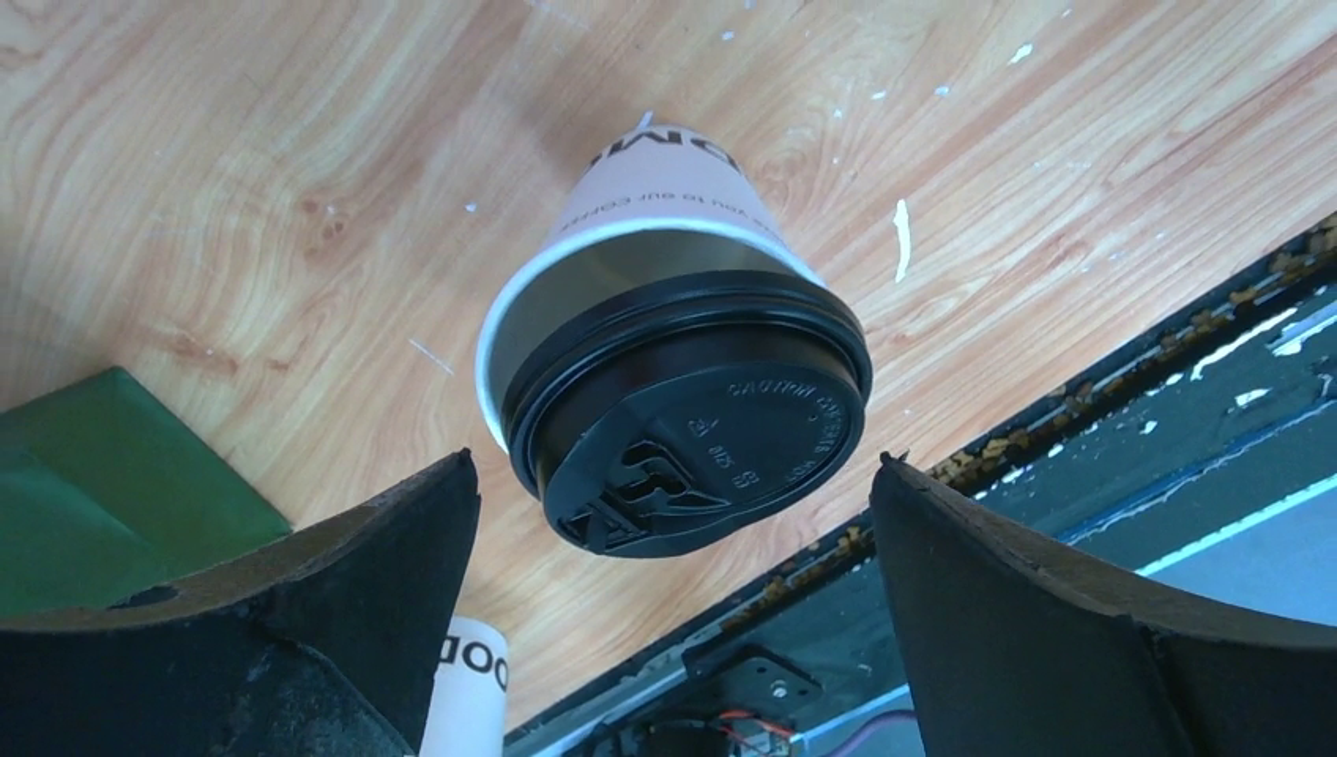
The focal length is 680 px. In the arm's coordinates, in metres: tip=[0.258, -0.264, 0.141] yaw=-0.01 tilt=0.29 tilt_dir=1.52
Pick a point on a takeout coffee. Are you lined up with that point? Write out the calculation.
Takeout coffee: at (681, 395)
Spot straight below the gripper: (674, 461)
Error right in the image ~ 0.002 m
Error up in the image ~ 0.021 m
Image right, in the arm's axes = (cos(yaw), sin(yaw)) = (cos(-0.01), sin(-0.01)) = (1.000, -0.010)
Image up, in the arm's axes = (-sin(yaw), cos(yaw)) = (0.010, 1.000)
Move = error right * image right + error up * image up = 0.002 * (1.000, -0.010) + 0.021 * (0.010, 1.000) = (0.002, 0.021) m
Goal = tip + move = (0.258, -0.264) + (0.002, 0.021) = (0.260, -0.243) m
Distance to move = sqrt(0.002**2 + 0.021**2) = 0.021 m
Lined up (within 0.02 m)? 0.021 >= 0.02, so no
